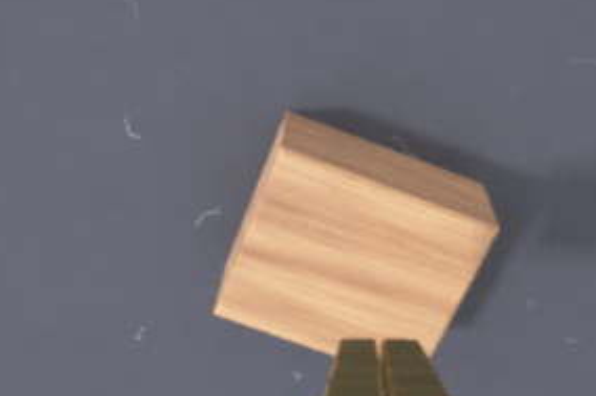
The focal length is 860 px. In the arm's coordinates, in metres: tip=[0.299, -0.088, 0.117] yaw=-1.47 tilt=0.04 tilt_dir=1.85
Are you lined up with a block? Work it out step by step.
Block: pixel (353, 244)
Where the gripper would land: (368, 261)
Offset right in the image ≈ -0.003 m
Offset up in the image ≈ 0.003 m
Image right, in the arm's axes = (cos(yaw), sin(yaw)) = (cos(-1.47), sin(-1.47)) = (0.101, -0.995)
Image up, in the arm's axes = (-sin(yaw), cos(yaw)) = (0.995, 0.101)
Move = offset right · image right + offset up · image up = -0.003 · (0.101, -0.995) + 0.003 · (0.995, 0.101) = (0.003, 0.003) m
Target = tip + move = (0.299, -0.088) + (0.003, 0.003) = (0.302, -0.085) m
Length of the move = √(0.003² + 0.003²) = 0.004 m
Lined up (within 0.02 m)? 0.004 < 0.02, so yes
